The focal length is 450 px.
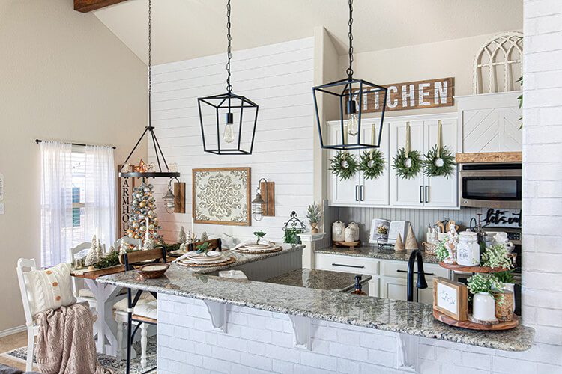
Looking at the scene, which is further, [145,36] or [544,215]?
[145,36]

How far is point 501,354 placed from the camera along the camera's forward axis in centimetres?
186

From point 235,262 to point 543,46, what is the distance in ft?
6.86

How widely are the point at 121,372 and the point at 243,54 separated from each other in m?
4.00

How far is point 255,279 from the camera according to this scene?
3279 mm

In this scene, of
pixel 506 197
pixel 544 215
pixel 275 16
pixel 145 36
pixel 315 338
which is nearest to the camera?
pixel 544 215

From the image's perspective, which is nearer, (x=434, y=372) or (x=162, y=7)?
(x=434, y=372)

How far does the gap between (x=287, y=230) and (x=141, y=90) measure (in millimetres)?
3200

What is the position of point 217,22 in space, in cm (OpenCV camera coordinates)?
(-78, -204, 560)

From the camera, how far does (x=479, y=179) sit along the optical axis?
170 inches

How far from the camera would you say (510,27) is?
14.9 ft

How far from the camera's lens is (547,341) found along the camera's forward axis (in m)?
1.76

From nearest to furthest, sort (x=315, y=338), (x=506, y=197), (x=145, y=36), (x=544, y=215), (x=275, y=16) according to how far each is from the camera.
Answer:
(x=544, y=215) < (x=315, y=338) < (x=506, y=197) < (x=275, y=16) < (x=145, y=36)

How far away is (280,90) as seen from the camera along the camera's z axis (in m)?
5.63

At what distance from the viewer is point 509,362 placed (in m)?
1.85

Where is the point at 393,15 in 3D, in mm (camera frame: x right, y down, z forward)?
(1184, -1805, 4746)

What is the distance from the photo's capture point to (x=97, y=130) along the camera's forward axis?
607cm

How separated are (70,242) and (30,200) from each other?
0.75 meters

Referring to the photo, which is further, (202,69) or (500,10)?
(202,69)

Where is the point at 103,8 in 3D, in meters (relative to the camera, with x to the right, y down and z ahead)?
(-2.27, -2.28, 5.77)

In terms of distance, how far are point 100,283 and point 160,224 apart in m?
2.58

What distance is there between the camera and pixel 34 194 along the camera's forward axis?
532 cm

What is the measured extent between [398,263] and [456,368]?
107 inches
